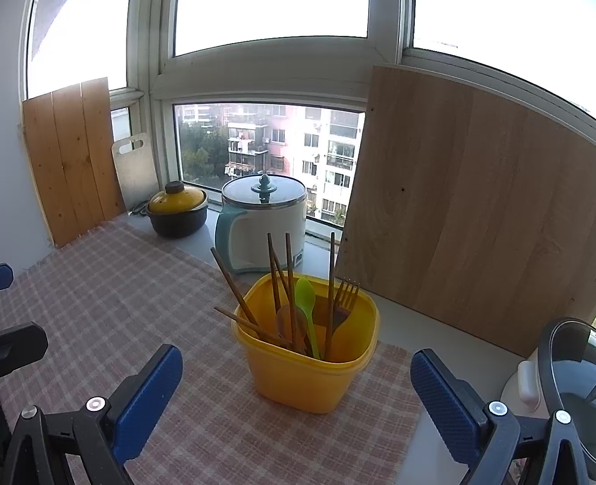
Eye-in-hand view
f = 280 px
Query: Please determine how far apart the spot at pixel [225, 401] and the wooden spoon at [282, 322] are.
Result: roughly 141 millimeters
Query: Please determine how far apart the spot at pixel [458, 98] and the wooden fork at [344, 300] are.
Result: roughly 357 millimeters
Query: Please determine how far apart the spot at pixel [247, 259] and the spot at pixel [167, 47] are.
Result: roughly 694 millimeters
